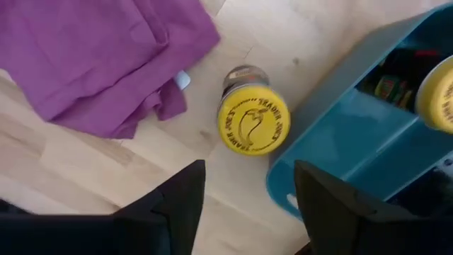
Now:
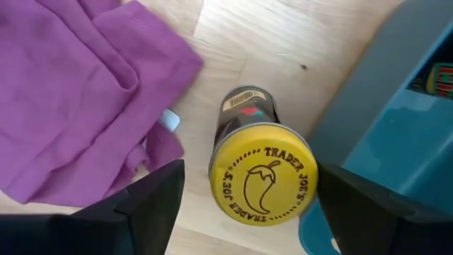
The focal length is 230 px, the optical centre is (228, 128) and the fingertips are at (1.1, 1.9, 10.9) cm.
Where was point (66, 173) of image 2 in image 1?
[88, 103]
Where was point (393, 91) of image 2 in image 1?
[344, 89]
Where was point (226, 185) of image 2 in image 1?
[228, 118]
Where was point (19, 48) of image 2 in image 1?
out of view
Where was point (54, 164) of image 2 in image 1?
[79, 94]
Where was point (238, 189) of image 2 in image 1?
[236, 123]
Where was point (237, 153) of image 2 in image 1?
[241, 98]
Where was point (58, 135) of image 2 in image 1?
[88, 70]
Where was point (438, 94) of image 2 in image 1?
[380, 97]
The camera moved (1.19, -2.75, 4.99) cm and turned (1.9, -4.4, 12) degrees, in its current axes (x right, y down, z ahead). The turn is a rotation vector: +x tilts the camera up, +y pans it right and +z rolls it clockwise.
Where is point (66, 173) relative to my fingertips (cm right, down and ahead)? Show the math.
In image 1: (88, 103)
Lens distortion: small
Without the rotation = (88, 103) rotated by (-1.9, 4.4, -12) degrees = (110, 138)
Parallax in x = 110 - 66 = 44 px
Pixels from centre = 110 - 228 = -118 px
Depth = (focal length × move right - pixels from centre × move ahead) / parallax = (230 × 1.19 - (-118) × 4.99) / 44 = (273.7 - (-588.82)) / 44 = 862.52 / 44 = 19.6 cm
Right of the camera ≈ -14.0 cm
Down from the camera ≈ 3.8 cm
From the fingertips = (right, down, depth) - fingertips = (-14.0, 3.8, 19.6) - (1.1, 1.9, 10.9) = (-15.1, 1.9, 8.7) cm
Would the fingertips close on that exact spot? no
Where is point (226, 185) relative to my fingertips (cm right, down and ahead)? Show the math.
In image 1: (228, 118)
Lens distortion: small
Without the rotation = (228, 118) rotated by (-1.9, 4.4, -12) degrees = (244, 124)
Parallax in y = 124 - 185 = -61 px
Pixels from centre = 124 - 128 = -4 px
Depth = (focal length × move down - pixels from centre × move ahead) / parallax = (230 × (-2.75) - (-4) × 4.99) / (-61) = (-632.5 - (-19.96)) / (-61) = -612.54 / (-61) = 10.0 cm
Right of the camera = (x - centre x) × depth / focal length = (226 - 228) × 10.0 / 230 = -0.1 cm
Down from the camera = (y - centre y) × depth / focal length = (185 - 128) × 10.0 / 230 = 2.5 cm
From the fingertips = (right, down, depth) - fingertips = (-0.1, 2.5, 10.0) - (1.1, 1.9, 10.9) = (-1.2, 0.6, -0.9) cm
Would the fingertips close on that exact spot? yes
